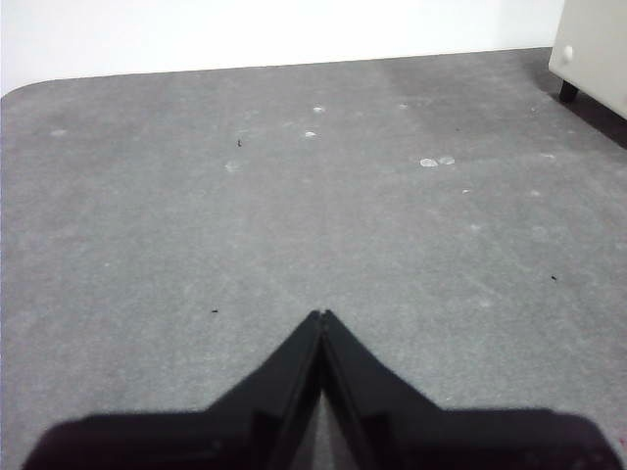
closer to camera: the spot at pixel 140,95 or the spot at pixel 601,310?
The spot at pixel 601,310.
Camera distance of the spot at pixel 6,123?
Around 21.0 inches.
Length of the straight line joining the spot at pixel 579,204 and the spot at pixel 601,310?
Around 4.7 inches.
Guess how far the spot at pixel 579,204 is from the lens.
Around 14.0 inches.
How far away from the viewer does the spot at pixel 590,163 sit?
Around 16.0 inches.
